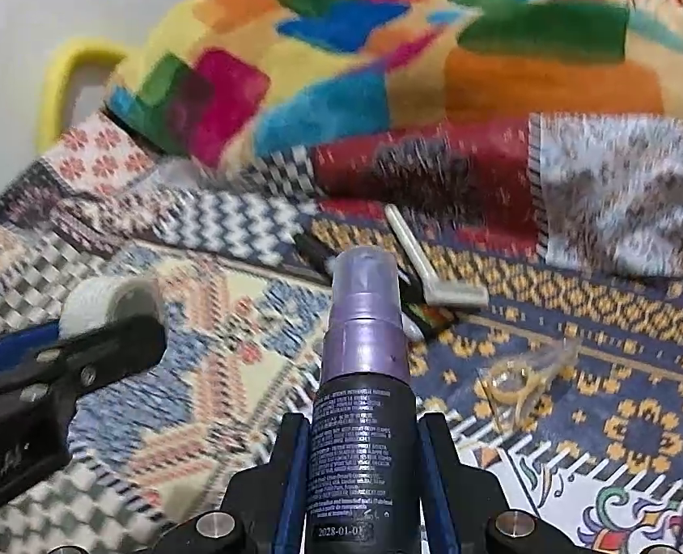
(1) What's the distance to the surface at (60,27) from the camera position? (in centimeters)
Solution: Roughly 109.8 cm.
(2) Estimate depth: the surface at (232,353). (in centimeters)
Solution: I'd estimate 30.5 cm.
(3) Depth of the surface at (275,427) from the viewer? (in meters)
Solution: The camera is 0.261 m from the surface at (275,427).
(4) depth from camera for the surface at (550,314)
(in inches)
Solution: Roughly 10.6 in.
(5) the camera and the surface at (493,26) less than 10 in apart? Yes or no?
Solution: no
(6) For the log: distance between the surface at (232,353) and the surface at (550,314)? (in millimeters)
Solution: I'd say 194 mm.
